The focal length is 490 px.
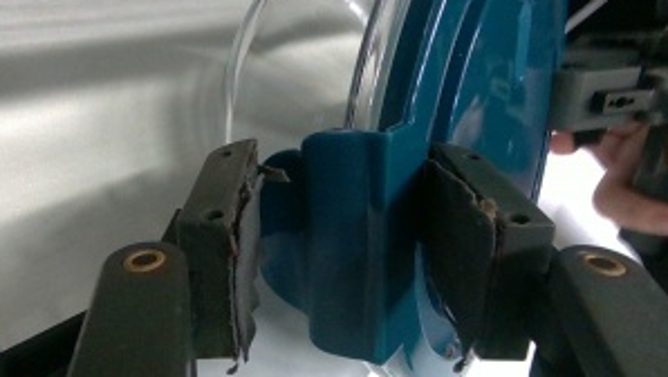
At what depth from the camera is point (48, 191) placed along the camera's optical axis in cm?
13.2

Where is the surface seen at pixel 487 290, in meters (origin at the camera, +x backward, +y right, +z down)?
(-0.077, 0.023, 0.016)

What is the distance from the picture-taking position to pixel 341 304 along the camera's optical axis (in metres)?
0.101

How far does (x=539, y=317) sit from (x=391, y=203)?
0.103ft

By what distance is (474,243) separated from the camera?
3.21 inches

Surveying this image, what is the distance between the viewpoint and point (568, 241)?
14.45 inches

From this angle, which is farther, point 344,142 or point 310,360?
point 310,360

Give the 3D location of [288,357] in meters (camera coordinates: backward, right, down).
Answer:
(-0.172, -0.016, 0.059)

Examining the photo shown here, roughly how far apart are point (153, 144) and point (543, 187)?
1.051 feet

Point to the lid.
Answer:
(483,41)

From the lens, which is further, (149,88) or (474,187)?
(149,88)

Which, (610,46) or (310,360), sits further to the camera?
(610,46)

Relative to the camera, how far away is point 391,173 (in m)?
0.092

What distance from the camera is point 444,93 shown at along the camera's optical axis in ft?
0.373

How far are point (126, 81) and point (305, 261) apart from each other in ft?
0.350

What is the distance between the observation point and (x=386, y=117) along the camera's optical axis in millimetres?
96

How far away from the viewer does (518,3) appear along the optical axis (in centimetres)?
15.6

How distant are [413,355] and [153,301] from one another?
0.244 ft
